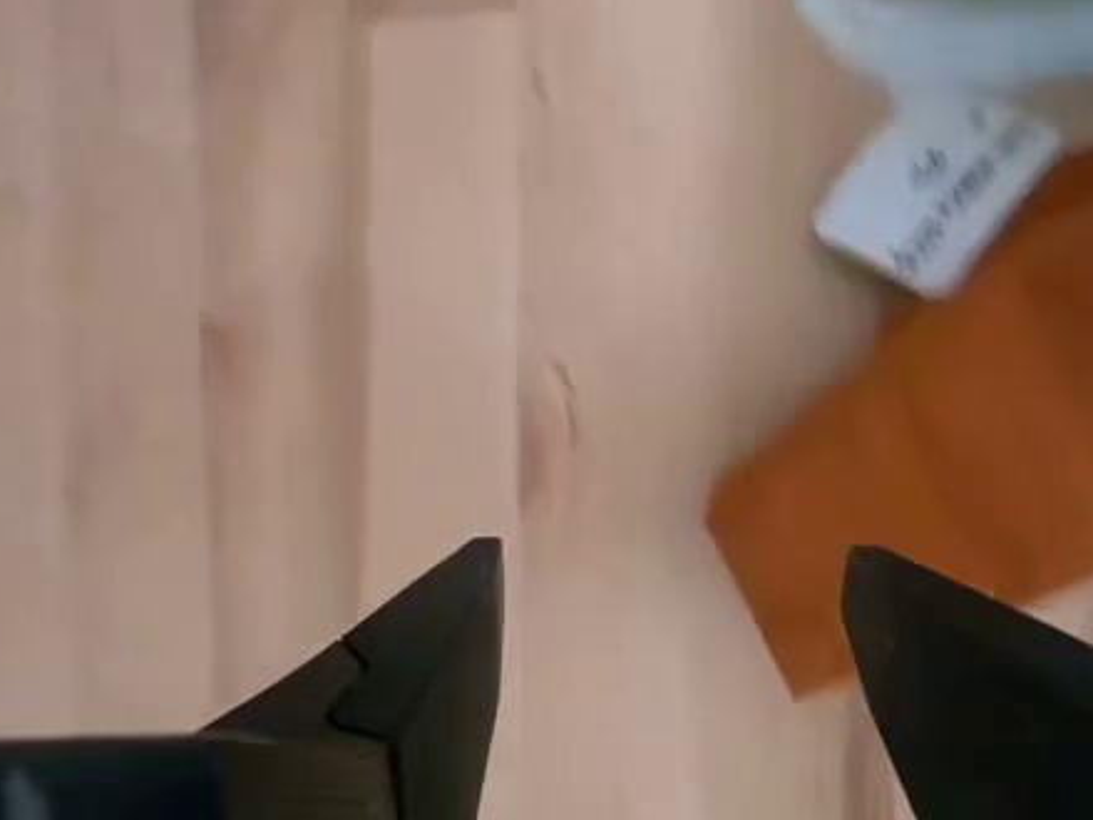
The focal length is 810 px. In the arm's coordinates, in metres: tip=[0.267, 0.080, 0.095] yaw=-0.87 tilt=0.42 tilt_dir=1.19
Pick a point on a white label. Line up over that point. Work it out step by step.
White label: pixel (930, 190)
Spot straight below the gripper: (704, 524)
Offset right in the image ≈ 0.050 m
Offset up in the image ≈ 0.077 m
Image right, in the arm's axes = (cos(yaw), sin(yaw)) = (cos(-0.87), sin(-0.87)) = (0.645, -0.764)
Image up, in the arm's axes = (-sin(yaw), cos(yaw)) = (0.764, 0.645)
Move = offset right · image right + offset up · image up = 0.050 · (0.645, -0.764) + 0.077 · (0.764, 0.645) = (0.091, 0.011) m
New position = tip + move = (0.267, 0.080) + (0.091, 0.011) = (0.358, 0.091) m
Length of the move = √(0.091² + 0.011²) = 0.092 m
Lined up already (within 0.02 m)? 0.092 ≥ 0.02, so no
